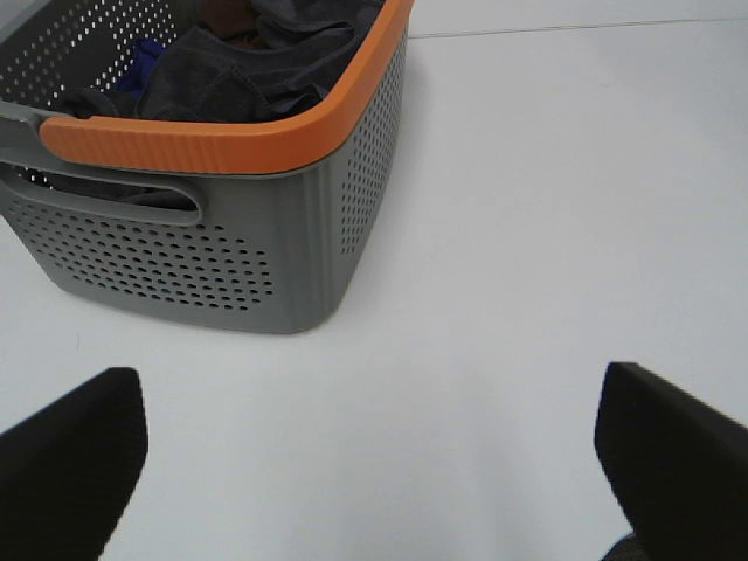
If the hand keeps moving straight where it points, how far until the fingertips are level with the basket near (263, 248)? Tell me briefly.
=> The basket: 213mm.
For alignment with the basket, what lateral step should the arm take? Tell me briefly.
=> From here, 60mm left.
